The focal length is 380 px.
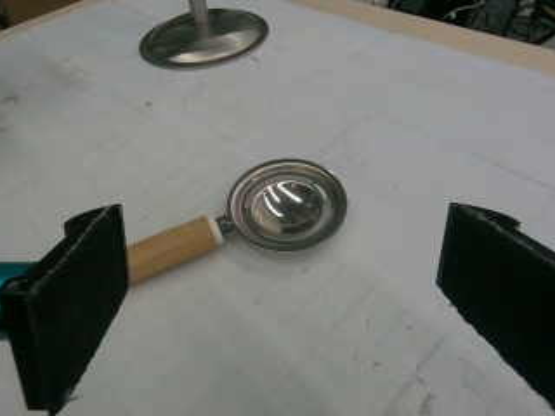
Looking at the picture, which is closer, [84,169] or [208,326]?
[208,326]

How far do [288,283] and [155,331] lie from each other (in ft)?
0.243

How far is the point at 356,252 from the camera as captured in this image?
0.217 metres

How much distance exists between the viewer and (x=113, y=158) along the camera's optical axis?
0.287 metres

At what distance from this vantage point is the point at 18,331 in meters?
0.058

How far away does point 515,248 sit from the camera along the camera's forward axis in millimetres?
72

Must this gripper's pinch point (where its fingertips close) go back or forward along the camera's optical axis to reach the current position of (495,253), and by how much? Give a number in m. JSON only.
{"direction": "back", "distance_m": 0.036}

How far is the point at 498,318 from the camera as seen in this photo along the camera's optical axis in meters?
0.077

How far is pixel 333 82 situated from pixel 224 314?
0.235m

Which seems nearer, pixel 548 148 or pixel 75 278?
pixel 75 278

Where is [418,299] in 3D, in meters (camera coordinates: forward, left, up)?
(0.195, -0.070, -0.046)

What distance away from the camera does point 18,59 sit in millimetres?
421

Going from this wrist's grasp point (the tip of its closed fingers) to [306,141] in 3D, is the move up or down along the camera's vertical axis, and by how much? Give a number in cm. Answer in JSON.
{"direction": "up", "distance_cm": 5.7}

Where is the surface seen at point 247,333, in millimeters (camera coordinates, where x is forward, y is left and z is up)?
(186, 15, -62)

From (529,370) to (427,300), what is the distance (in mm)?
129

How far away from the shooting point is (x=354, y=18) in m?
0.429

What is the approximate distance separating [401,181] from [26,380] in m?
0.233

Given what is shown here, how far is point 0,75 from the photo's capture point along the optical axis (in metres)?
0.397

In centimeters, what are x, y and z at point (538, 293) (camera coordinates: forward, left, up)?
(6.8, -4.4, -1.5)

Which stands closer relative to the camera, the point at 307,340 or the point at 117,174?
the point at 307,340

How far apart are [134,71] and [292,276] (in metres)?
0.296

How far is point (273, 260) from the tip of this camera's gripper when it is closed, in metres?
0.105

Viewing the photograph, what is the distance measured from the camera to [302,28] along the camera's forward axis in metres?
0.422

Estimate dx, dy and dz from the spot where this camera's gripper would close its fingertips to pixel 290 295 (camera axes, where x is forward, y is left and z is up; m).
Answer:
(0.087, -0.008, -0.040)

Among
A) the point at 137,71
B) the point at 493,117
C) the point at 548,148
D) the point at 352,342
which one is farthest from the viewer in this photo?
the point at 137,71

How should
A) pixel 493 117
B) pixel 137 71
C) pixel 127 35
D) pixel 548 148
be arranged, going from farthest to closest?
pixel 127 35
pixel 137 71
pixel 493 117
pixel 548 148

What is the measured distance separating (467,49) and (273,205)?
261 millimetres
